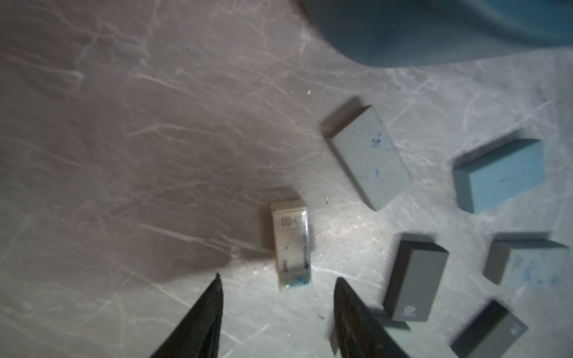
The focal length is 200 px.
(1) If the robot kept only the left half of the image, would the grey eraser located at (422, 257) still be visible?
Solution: No
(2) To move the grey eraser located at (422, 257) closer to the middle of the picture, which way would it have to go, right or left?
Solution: Left
